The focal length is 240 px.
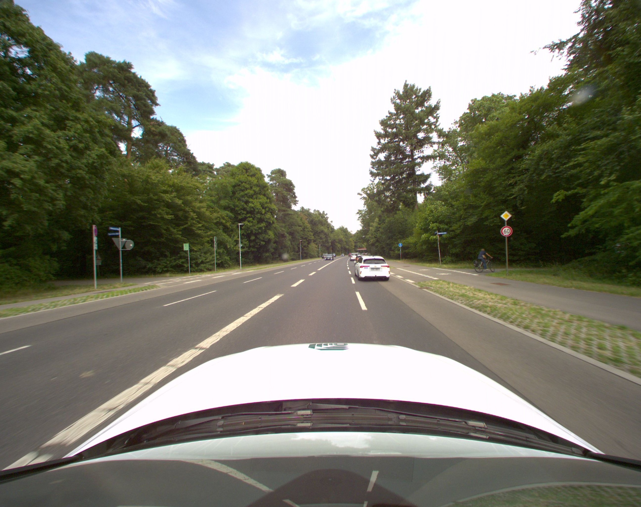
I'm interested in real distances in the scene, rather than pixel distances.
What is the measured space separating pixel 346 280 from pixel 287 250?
41.8 meters

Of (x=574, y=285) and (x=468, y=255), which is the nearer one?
(x=574, y=285)

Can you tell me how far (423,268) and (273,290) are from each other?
15.8m

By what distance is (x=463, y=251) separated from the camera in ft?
92.4

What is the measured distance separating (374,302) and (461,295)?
340 centimetres

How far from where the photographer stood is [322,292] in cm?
961

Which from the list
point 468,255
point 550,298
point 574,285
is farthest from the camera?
point 468,255

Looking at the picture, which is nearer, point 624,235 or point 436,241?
point 624,235

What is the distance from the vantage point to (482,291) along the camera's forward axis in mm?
9020

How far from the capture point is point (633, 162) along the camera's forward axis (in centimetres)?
920

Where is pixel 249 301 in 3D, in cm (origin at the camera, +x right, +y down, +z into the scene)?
(-245, 160, 781)

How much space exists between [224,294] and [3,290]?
34.3 ft

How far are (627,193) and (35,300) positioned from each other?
73.7 feet

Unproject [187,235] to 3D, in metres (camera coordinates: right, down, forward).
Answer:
(-15.01, -1.80, 26.13)

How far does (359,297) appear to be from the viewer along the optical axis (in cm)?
831

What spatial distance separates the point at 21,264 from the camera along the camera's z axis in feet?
39.8

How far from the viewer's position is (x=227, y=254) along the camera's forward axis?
100ft

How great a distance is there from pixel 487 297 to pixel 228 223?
101 feet

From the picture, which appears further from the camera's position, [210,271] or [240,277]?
[210,271]

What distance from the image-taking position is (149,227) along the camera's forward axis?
23.5 m

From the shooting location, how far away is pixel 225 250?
3063cm

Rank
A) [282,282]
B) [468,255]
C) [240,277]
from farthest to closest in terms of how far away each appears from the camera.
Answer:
[468,255]
[240,277]
[282,282]

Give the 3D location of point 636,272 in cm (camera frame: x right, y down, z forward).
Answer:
(1129, 73, 870)
